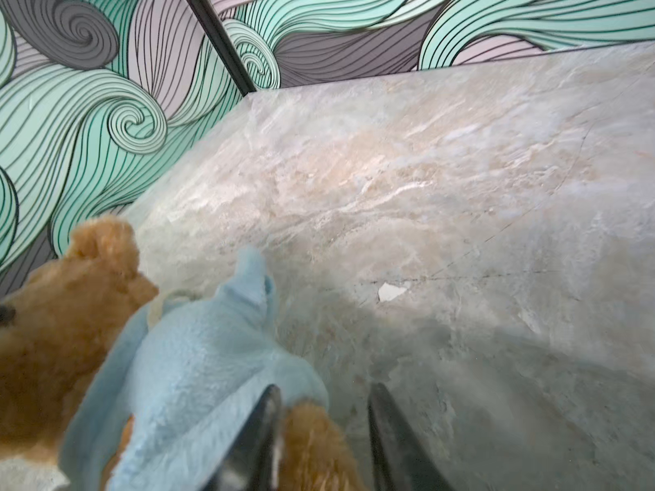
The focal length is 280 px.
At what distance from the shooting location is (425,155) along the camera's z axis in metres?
0.284

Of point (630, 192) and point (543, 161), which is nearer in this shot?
point (630, 192)

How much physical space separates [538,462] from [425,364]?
6.1 centimetres

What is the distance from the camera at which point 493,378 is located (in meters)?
0.156

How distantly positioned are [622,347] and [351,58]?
50.7 cm

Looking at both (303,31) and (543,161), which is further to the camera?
(303,31)

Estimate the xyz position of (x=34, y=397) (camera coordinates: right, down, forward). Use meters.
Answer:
(-0.156, 0.075, 0.146)

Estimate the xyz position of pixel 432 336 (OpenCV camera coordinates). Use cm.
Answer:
(6.8, 5.5, 18.1)

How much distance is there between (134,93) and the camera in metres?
0.548

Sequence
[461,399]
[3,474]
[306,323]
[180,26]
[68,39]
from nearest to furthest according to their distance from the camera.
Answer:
[461,399]
[306,323]
[3,474]
[68,39]
[180,26]

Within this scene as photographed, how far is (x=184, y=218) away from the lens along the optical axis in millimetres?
419

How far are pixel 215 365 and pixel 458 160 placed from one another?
0.256 meters

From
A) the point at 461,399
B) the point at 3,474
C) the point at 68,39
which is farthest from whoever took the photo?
the point at 68,39

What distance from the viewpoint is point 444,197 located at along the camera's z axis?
243 mm

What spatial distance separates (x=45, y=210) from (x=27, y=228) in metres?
0.040

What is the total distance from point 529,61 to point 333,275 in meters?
0.313

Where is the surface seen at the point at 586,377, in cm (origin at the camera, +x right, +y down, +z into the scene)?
(12.9, 6.2, 14.1)

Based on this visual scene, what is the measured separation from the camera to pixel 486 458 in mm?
138

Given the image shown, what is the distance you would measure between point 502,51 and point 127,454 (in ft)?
1.635

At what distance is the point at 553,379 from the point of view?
5.74 inches

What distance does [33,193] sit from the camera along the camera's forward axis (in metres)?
0.477

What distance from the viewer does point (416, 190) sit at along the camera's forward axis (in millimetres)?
261

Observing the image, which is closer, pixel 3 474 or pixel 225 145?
pixel 3 474
